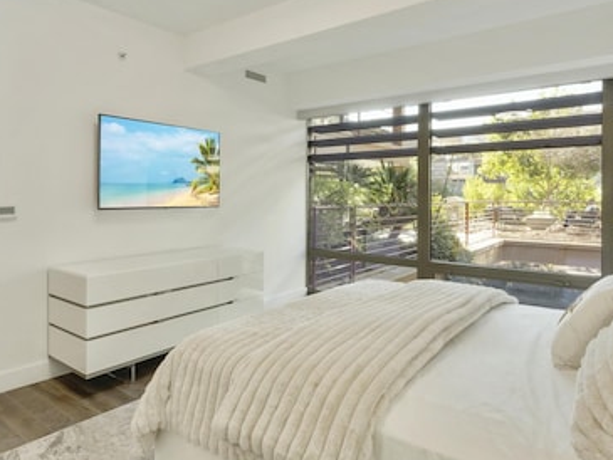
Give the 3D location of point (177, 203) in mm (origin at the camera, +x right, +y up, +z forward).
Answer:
(-1096, 229, 3633)

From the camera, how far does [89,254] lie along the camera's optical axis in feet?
10.2

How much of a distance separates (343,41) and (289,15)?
1.94 ft

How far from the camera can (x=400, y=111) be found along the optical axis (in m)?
4.43

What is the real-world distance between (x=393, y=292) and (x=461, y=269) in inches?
70.8

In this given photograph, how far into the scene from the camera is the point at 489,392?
1564 mm

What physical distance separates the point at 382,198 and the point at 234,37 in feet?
7.32

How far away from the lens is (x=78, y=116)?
9.61 ft

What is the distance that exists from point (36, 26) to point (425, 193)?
3.47m

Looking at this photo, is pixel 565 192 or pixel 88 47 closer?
pixel 88 47

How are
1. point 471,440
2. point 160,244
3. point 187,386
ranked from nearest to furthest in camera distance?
1. point 471,440
2. point 187,386
3. point 160,244

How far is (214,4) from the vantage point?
301 cm

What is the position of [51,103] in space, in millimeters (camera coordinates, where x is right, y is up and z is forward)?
(-1724, 856, 2775)

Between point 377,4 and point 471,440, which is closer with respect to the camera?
point 471,440

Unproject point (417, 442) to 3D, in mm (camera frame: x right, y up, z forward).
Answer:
(308, -602, 1389)

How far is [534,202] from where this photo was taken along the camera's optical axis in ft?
12.7

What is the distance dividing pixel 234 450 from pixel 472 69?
10.8ft

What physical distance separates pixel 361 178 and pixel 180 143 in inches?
79.7

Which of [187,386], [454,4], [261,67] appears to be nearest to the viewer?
[187,386]

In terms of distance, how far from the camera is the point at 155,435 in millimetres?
1928

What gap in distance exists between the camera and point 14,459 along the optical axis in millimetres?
2046

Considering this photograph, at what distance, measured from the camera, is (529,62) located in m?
3.40

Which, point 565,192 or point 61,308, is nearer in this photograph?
point 61,308
